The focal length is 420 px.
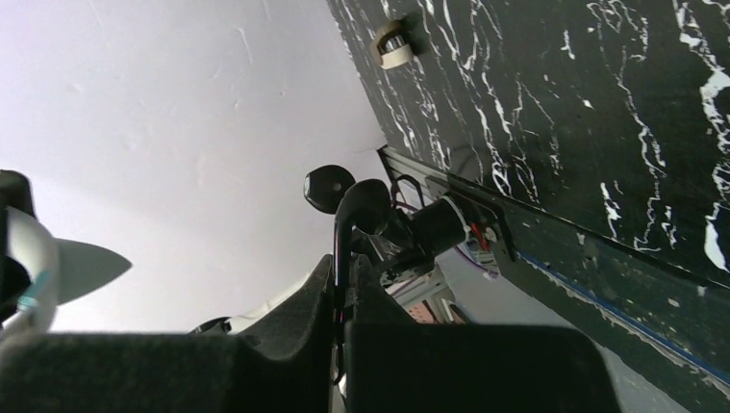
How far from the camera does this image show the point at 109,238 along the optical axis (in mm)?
731

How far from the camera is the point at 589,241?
12.04 inches

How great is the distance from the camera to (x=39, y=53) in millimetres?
636

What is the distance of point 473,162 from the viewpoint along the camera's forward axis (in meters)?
0.432

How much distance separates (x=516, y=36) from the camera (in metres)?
0.270

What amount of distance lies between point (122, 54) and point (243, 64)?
18.6cm

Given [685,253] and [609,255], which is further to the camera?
[609,255]

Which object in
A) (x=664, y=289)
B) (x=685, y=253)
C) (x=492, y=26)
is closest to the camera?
(x=685, y=253)

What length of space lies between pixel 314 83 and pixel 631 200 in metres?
0.599

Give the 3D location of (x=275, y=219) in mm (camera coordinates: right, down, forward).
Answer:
(-170, 24, 795)

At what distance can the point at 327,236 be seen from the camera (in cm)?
82.8

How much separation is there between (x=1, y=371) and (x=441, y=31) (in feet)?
1.239

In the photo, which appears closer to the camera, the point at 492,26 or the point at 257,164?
the point at 492,26

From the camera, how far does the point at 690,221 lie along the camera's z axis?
21.0cm

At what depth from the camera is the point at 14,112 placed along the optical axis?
64.8 cm

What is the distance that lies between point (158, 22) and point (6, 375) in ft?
2.499

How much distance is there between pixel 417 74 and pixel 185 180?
0.479 m

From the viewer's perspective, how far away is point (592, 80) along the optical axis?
0.226 m

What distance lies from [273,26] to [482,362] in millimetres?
759

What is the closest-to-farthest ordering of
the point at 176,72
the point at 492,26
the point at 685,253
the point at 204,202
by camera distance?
the point at 685,253
the point at 492,26
the point at 176,72
the point at 204,202

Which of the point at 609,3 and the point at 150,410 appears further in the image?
the point at 609,3

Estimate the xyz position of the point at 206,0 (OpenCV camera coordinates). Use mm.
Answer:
(-255, -330, 670)

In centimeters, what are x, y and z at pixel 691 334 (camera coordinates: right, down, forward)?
(19.9, 7.8, 24.9)
